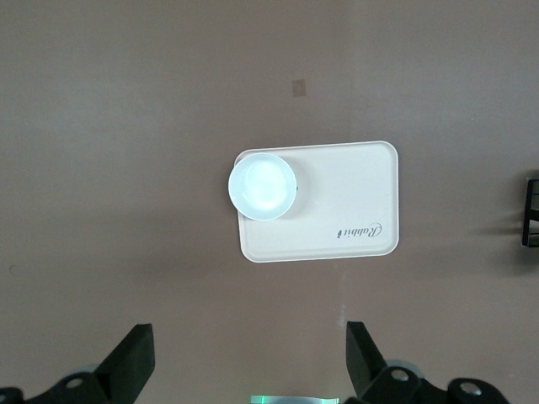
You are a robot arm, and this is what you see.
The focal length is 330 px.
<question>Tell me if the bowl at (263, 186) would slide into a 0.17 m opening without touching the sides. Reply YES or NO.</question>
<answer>YES</answer>
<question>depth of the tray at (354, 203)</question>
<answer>Approx. 63 cm</answer>
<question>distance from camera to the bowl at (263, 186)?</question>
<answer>Approx. 61 cm</answer>
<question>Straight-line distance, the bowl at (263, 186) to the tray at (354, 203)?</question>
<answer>Approx. 18 cm</answer>
